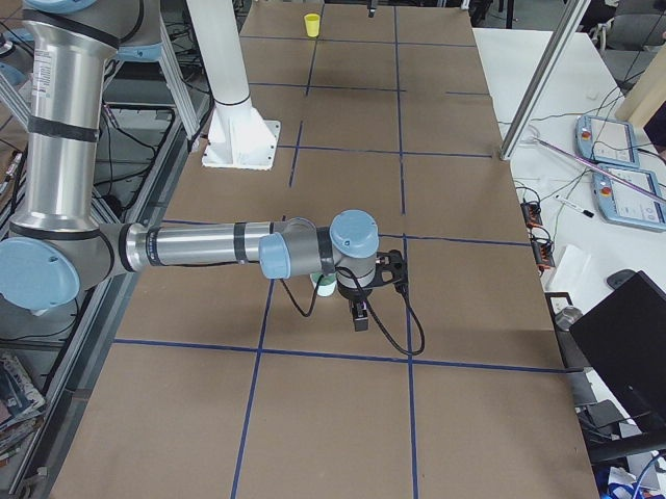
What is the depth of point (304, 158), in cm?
144.8
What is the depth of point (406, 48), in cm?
190.2
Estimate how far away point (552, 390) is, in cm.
96.4
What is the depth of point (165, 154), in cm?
251.7
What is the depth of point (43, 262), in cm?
55.2
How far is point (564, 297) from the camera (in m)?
1.154
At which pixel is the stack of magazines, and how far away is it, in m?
(22, 404), 1.519 m
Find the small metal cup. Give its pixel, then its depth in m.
(566, 317), 1.088 m
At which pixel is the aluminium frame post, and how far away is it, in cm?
(540, 88), 118.5 cm
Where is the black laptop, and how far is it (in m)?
(621, 342), 0.841 m
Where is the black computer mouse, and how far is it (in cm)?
(613, 281), 124.2 cm
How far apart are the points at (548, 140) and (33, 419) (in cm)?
244.1
